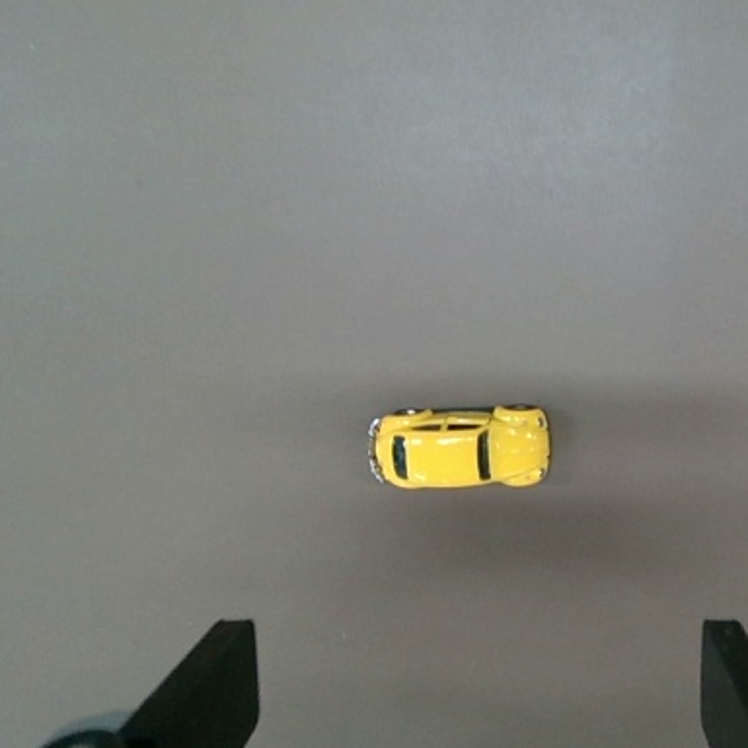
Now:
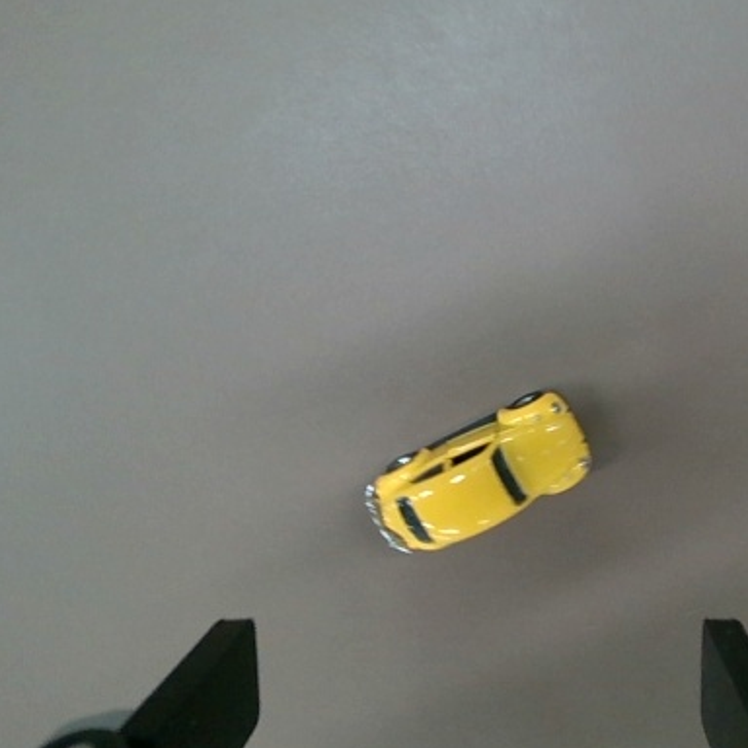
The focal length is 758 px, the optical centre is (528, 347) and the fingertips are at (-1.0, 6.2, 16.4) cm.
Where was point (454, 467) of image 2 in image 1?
[448, 431]
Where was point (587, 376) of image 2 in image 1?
[571, 410]
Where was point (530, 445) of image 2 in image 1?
[508, 441]
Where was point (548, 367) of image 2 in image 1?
[544, 391]
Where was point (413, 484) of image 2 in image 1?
[412, 430]
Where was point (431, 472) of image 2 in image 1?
[429, 427]
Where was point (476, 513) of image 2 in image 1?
[447, 472]
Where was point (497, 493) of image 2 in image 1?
[470, 464]
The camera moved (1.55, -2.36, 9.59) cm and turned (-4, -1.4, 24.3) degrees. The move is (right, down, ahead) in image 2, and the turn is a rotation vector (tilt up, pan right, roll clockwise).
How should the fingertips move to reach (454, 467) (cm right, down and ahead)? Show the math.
Same point in image 1: (448, 431)
Lens distortion: small
Corrected for the turn = (448, 431) rotated by (4, 1.4, -24.3) degrees = (497, 401)
Parallax in y = 401 - 467 = -66 px
Pixels from centre = 401 - 347 = 54 px
Depth = (focal length * move down - pixels from centre * move ahead) / parallax = (758 * (-2.36) - 54 * 9.59) / (-66) = (-1788.88 - 517.86) / (-66) = -2306.74 / (-66) = 35.0 cm
Right of the camera = (x - centre x) * depth / focal length = (454 - 528) * 35.0 / 758 = -3.4 cm
Down from the camera = (y - centre y) * depth / focal length = (467 - 347) * 35.0 / 758 = 5.5 cm
Offset = (right, down, depth) - fingertips = (-3.4, 5.5, 35.0) - (-1.0, 6.2, 16.4) = (-2.4, -0.7, 18.6) cm
If I closed now, would that point be between the fingertips? no
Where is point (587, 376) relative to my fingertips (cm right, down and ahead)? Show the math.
Same point in image 1: (571, 410)
Lens distortion: small
Corrected for the turn = (571, 410) rotated by (4, 1.4, -24.3) degrees = (600, 331)
Parallax in y = 331 - 376 = -45 px
Pixels from centre = 331 - 347 = -16 px
Depth = (focal length * move down - pixels from centre * move ahead) / parallax = (758 * (-2.36) - (-16) * 9.59) / (-45) = (-1788.88 - (-153.44)) / (-45) = -1635.44 / (-45) = 36.3 cm
Right of the camera = (x - centre x) * depth / focal length = (587 - 528) * 36.3 / 758 = 2.8 cm
Down from the camera = (y - centre y) * depth / focal length = (376 - 347) * 36.3 / 758 = 1.4 cm
Offset = (right, down, depth) - fingertips = (2.8, 1.4, 36.3) - (-1.0, 6.2, 16.4) = (3.8, -4.8, 19.9) cm
If I closed now, would that point be between the fingertips? no
